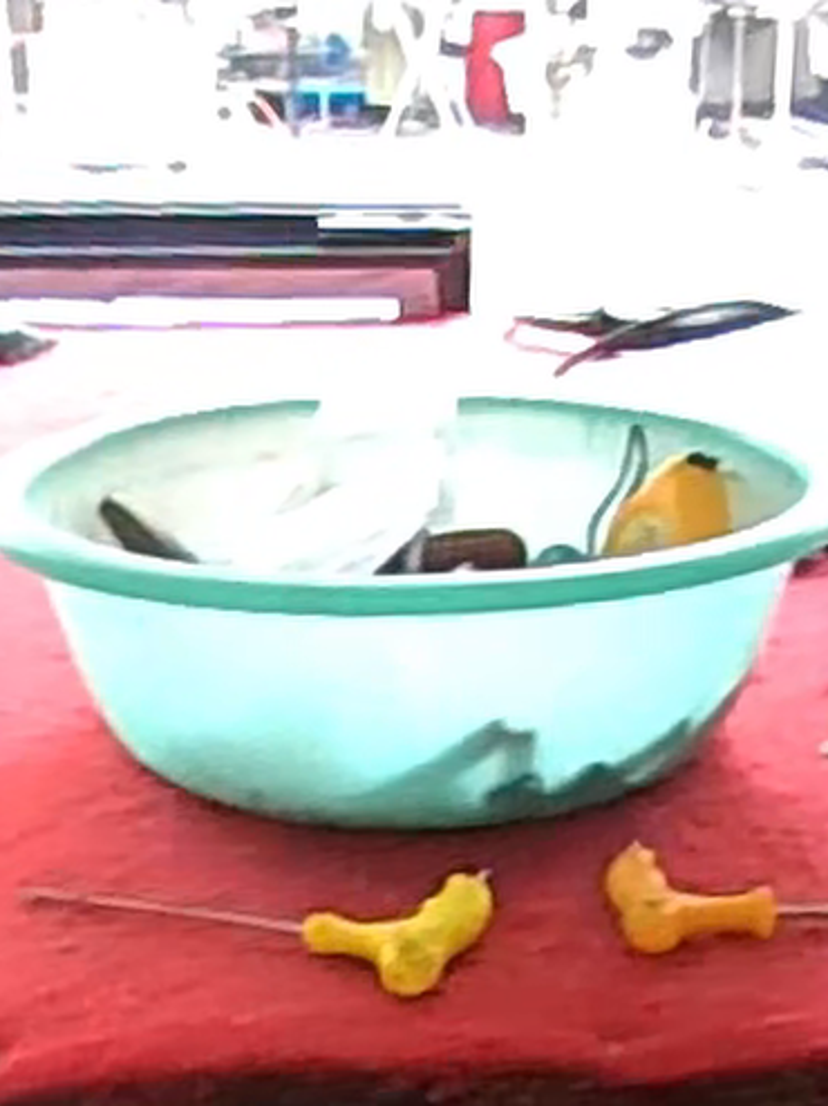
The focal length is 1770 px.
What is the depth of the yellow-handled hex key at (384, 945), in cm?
53.8
